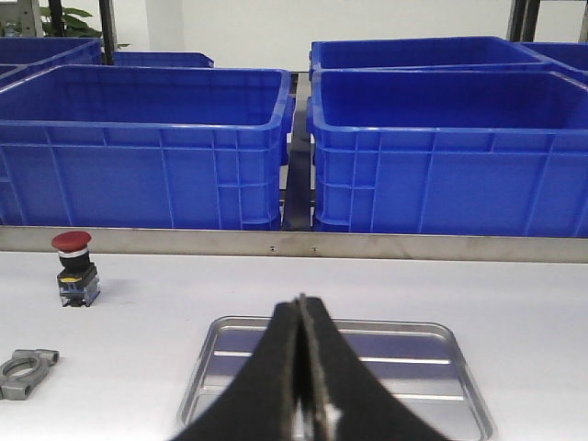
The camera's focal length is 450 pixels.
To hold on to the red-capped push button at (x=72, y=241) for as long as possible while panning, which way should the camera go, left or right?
left
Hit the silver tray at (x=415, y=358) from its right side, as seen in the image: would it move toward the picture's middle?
yes
